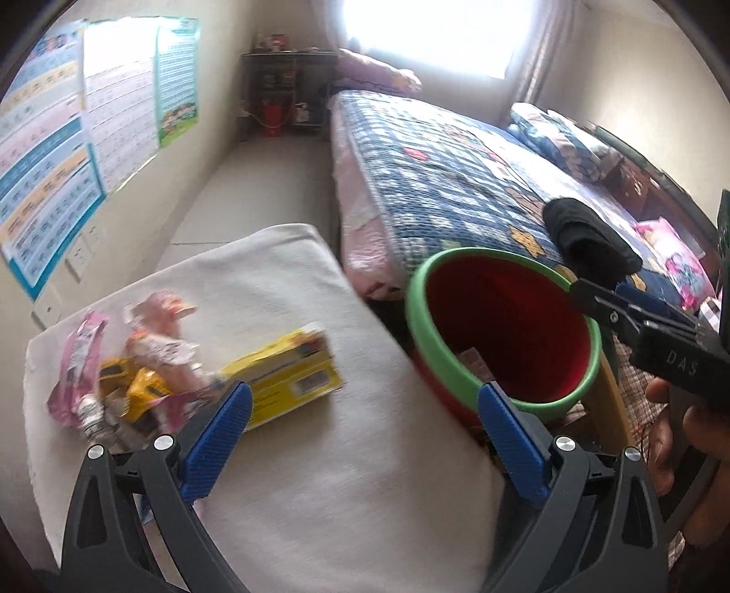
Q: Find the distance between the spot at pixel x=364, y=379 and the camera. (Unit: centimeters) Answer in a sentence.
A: Measured from the camera, the spot at pixel x=364, y=379 is 29.1 centimeters away.
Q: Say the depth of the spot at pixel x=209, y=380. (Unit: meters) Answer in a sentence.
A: The distance from the camera to the spot at pixel x=209, y=380 is 0.204 meters.
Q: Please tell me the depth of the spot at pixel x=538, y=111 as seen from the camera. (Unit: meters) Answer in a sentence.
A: The range from the camera to the spot at pixel x=538, y=111 is 1.374 meters.
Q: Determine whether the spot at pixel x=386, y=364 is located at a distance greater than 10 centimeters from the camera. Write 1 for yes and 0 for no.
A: 1
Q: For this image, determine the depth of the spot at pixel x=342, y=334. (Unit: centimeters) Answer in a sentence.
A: The distance between the lens and the spot at pixel x=342, y=334 is 32.2 centimeters.
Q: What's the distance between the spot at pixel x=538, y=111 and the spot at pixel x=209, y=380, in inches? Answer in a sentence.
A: As the crow flies, the spot at pixel x=538, y=111 to the spot at pixel x=209, y=380 is 92.4 inches.
